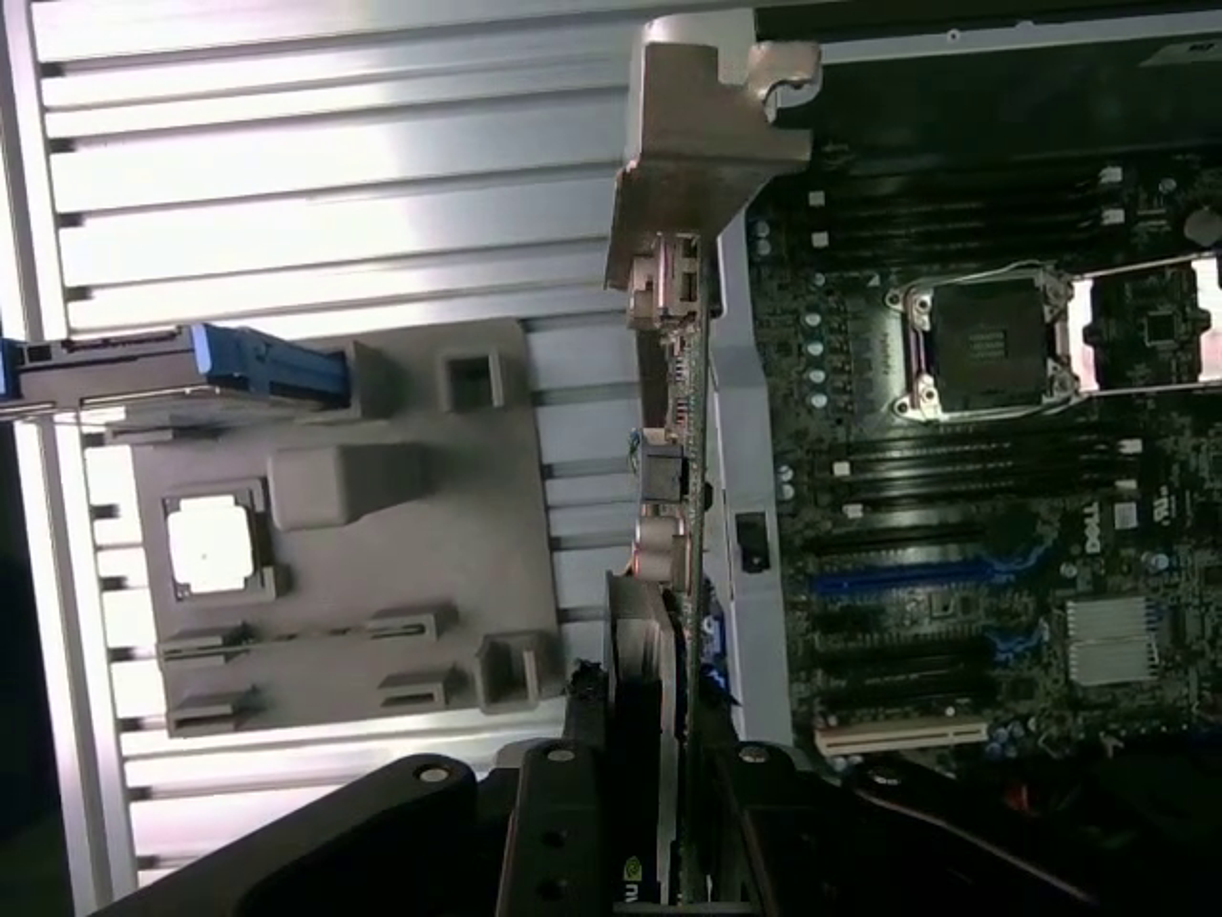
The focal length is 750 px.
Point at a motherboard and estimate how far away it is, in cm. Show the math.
Position in the image: (990, 344)
Opposite edges: (984, 172), (987, 760)
Span in pixels = √((987 - 984)² + (760 - 172)²) = 588 px
True span ≈ 30.4 cm
Distance from the camera = focal length · true span / span in pixels = 750 · 30.4 / 588 = 38.8 cm
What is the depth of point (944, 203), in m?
0.381
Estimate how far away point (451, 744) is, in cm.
41.4
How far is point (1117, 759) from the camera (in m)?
0.378
